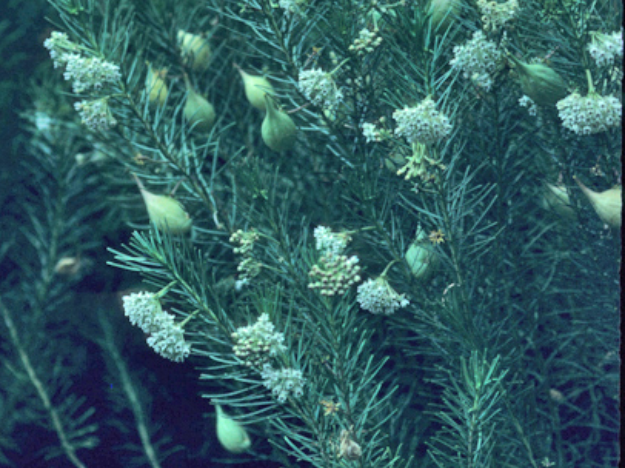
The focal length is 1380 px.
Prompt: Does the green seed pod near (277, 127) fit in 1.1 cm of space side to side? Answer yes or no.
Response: No

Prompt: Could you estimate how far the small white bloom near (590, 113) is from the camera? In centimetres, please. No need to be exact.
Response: 93

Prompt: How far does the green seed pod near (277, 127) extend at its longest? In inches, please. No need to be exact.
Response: 2

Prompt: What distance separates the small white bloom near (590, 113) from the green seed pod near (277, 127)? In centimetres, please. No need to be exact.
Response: 23

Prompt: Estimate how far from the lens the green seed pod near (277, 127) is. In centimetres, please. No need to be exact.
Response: 102

